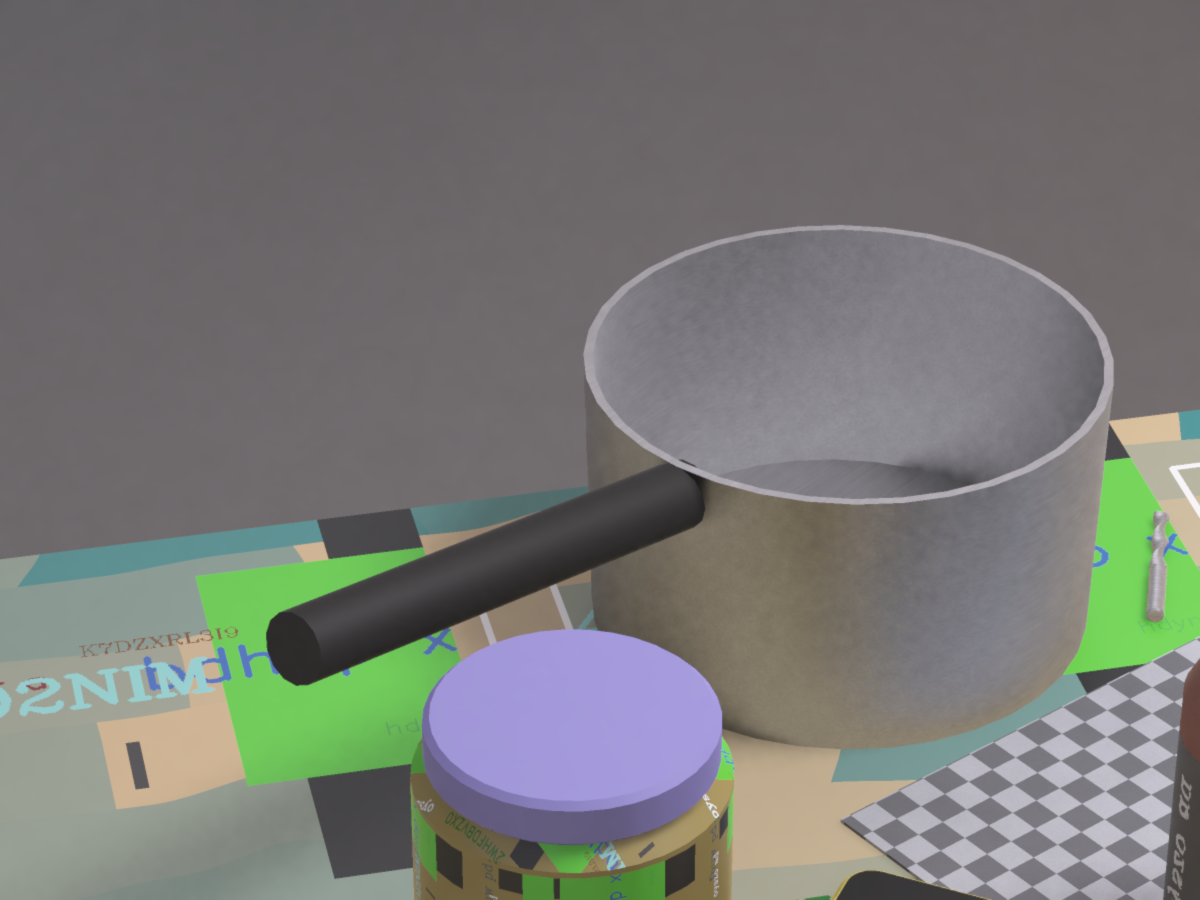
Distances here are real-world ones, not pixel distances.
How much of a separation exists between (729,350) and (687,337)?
2.0 centimetres

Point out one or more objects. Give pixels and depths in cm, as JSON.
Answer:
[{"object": "jar", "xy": [572, 775], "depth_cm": 109.8}]

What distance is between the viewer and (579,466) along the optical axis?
9.436ft

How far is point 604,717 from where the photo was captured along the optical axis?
1.120 meters

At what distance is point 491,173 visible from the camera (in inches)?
127.14

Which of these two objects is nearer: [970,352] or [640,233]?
[970,352]

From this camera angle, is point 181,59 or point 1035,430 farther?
point 181,59

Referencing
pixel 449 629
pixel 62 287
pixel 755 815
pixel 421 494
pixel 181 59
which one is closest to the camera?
pixel 755 815

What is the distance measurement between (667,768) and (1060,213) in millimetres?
2119

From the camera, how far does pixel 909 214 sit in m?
3.175

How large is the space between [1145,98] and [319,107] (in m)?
0.671

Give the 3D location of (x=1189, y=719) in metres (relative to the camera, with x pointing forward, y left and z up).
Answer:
(1.157, -0.166, -0.076)

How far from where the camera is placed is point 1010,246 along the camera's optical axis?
3133 millimetres

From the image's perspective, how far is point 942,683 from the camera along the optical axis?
1.289 m

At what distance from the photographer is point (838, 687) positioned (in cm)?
128.4

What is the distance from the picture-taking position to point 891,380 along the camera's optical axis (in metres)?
1.411

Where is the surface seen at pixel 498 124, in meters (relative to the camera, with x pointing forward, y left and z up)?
(3.297, 0.082, 0.262)

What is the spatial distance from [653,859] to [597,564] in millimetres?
152
